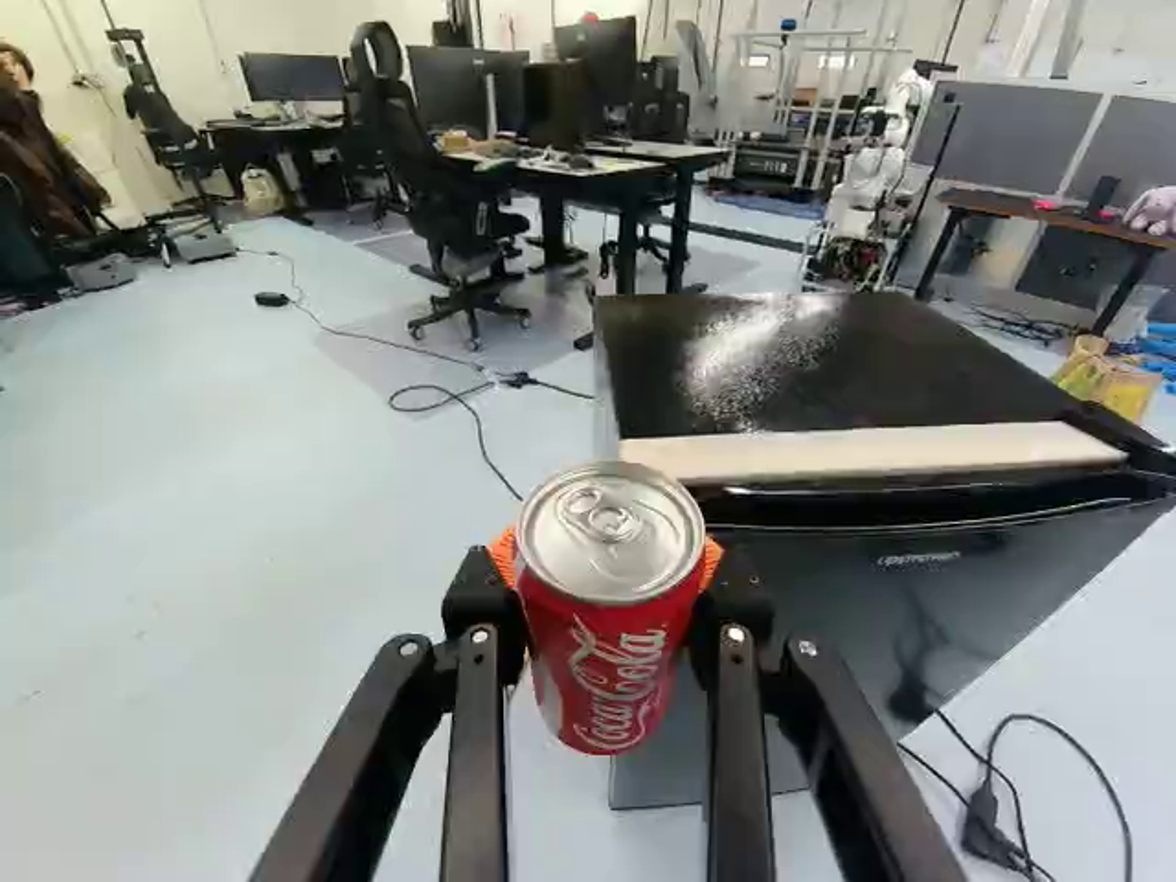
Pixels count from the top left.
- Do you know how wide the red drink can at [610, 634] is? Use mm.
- about 50 millimeters
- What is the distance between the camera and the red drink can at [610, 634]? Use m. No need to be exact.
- about 0.13 meters
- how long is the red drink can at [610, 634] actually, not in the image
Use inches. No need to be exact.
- about 4 inches
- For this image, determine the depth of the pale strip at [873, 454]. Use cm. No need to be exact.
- about 36 centimeters
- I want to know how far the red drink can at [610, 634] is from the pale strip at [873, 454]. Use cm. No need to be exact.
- about 33 centimeters
